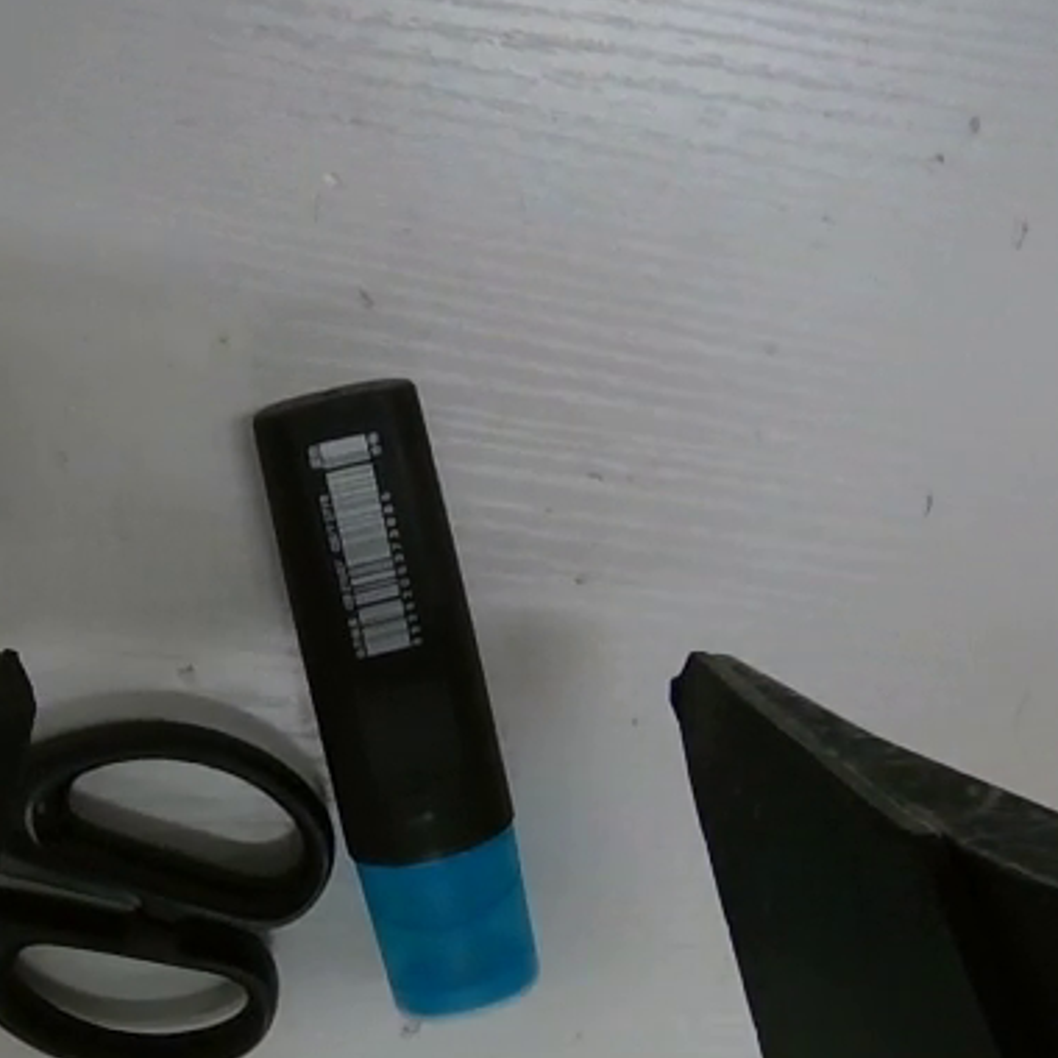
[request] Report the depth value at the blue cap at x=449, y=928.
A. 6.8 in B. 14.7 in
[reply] A
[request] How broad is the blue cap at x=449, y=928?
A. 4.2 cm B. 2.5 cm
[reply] B
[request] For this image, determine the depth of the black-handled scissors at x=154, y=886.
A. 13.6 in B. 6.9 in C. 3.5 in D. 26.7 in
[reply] B
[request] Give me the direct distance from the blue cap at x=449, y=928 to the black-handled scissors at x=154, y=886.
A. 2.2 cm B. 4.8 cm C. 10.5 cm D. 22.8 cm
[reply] B
